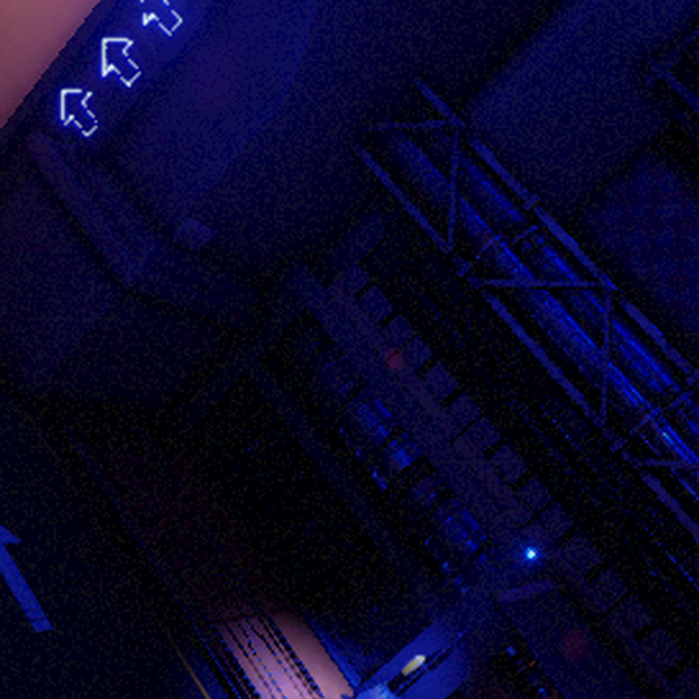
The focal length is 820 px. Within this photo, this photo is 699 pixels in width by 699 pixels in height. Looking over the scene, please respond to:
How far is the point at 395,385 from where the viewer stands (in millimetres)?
19451

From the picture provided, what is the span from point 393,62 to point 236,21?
127 inches

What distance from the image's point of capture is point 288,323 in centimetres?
2122

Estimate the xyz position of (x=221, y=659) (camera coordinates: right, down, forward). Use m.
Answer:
(-2.52, 6.29, 16.25)

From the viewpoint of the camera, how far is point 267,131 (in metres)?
18.1

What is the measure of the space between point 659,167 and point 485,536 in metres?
10.4

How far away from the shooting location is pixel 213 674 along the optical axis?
16.0 meters

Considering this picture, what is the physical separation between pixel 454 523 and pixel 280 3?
1117 cm

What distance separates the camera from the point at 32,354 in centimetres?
1918

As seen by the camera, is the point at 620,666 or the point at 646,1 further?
the point at 646,1

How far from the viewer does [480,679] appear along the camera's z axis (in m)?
17.0

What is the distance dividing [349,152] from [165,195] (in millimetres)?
4229

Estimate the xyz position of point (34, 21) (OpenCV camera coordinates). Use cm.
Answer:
(-734, -764, 2287)

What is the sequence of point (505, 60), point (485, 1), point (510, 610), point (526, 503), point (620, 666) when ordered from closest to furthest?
point (510, 610) < point (620, 666) < point (526, 503) < point (485, 1) < point (505, 60)

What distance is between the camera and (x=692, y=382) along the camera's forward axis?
14923 mm

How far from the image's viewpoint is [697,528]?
14.4m

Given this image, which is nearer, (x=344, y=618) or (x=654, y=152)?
(x=344, y=618)

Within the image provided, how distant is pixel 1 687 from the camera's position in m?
12.6

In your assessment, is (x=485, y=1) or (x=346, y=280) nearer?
(x=485, y=1)

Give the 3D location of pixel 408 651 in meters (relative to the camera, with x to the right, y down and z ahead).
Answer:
(1.38, 6.97, 17.98)

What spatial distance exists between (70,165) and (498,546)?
1235 centimetres

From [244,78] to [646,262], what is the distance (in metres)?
10.3

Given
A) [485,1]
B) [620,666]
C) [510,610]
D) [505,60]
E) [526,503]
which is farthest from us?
[505,60]
